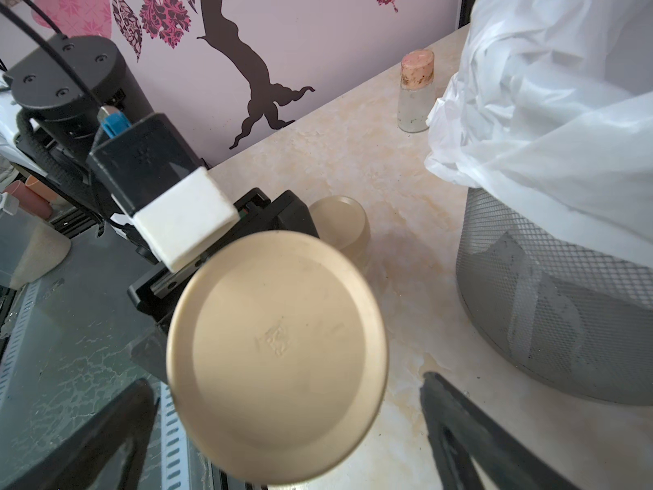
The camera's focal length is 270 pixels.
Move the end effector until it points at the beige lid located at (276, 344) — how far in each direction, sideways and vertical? 0.5 cm to the left, then 0.2 cm up
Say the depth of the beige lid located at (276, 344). 11.1 cm
